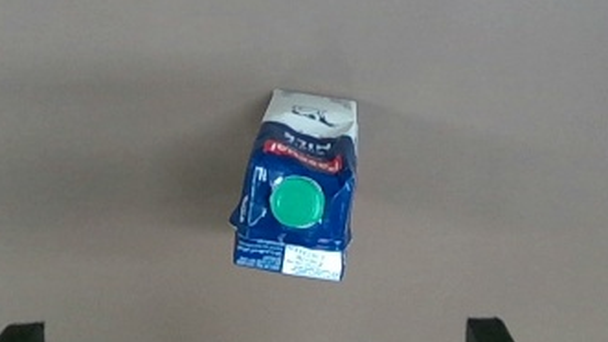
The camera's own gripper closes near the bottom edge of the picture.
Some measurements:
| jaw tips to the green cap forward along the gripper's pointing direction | 278 mm. |
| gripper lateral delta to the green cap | Right by 9 mm. |
